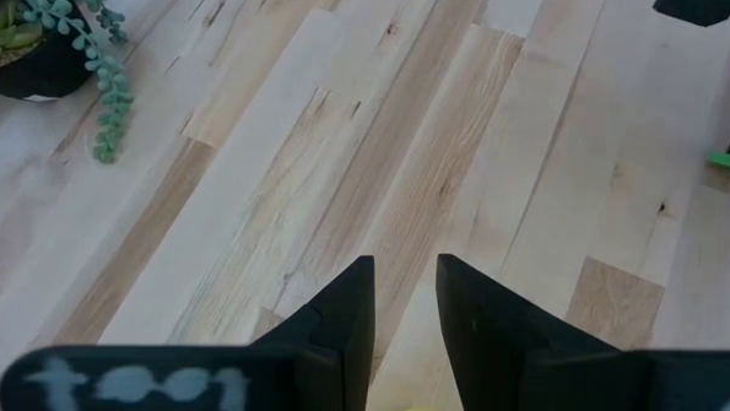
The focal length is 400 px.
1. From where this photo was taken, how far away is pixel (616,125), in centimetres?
around 27 centimetres
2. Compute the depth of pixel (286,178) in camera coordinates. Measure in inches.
around 11 inches
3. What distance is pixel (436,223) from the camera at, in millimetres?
around 262 millimetres
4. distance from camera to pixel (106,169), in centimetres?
around 31 centimetres
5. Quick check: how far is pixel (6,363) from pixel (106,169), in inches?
around 6 inches
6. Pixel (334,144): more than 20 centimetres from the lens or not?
yes
